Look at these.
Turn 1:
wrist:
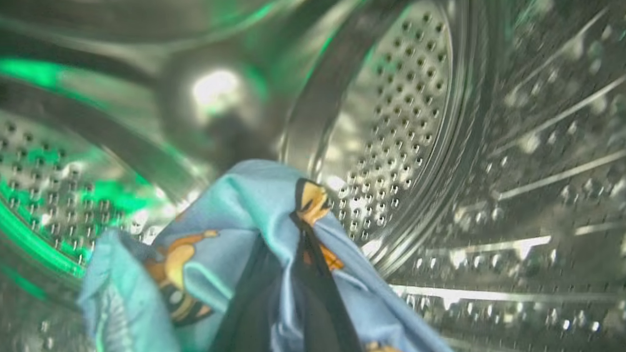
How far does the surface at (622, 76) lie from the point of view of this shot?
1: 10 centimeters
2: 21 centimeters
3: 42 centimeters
2: 21 centimeters
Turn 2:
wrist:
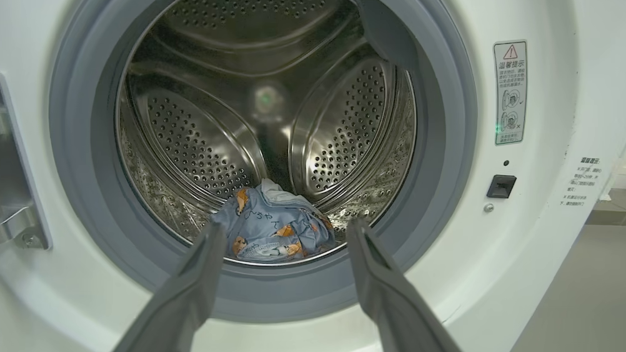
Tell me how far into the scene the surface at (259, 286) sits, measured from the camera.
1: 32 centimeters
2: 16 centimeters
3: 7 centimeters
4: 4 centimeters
1: 32 centimeters
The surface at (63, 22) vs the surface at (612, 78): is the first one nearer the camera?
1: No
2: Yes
2: Yes
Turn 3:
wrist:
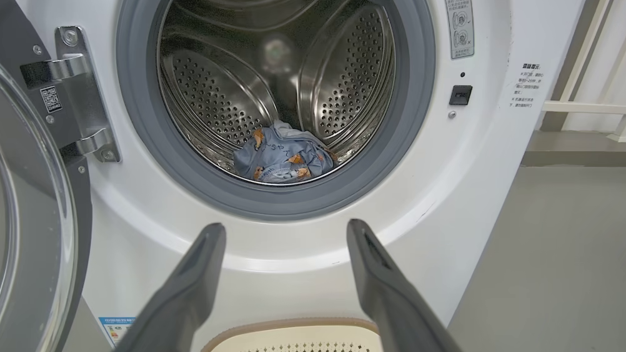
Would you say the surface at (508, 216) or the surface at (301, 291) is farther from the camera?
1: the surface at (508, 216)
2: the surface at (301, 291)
1: the surface at (508, 216)
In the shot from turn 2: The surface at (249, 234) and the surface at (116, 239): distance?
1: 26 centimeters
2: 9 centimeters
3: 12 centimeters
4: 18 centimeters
4: 18 centimeters
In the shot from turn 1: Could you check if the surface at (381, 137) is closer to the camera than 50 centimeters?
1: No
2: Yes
2: Yes
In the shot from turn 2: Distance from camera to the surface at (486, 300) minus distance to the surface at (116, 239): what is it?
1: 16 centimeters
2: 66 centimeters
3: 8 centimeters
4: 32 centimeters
3: 8 centimeters
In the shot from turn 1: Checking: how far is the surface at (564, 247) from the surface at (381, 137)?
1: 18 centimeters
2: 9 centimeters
1: 18 centimeters
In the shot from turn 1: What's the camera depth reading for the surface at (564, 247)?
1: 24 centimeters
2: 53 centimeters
1: 24 centimeters
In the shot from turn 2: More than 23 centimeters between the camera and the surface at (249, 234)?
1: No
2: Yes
2: Yes
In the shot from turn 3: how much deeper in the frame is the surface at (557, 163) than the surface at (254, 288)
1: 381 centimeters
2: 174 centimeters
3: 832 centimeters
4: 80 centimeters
4: 80 centimeters
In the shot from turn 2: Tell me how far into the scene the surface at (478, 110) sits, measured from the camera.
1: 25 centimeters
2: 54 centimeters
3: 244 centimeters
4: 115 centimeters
1: 25 centimeters
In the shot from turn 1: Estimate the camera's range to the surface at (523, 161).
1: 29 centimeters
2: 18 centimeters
1: 29 centimeters
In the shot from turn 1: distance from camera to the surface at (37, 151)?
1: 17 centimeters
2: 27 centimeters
2: 27 centimeters
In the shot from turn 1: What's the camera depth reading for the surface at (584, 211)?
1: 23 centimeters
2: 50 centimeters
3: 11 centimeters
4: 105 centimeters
1: 23 centimeters
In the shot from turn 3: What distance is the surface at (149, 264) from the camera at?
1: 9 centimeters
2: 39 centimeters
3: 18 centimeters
2: 39 centimeters
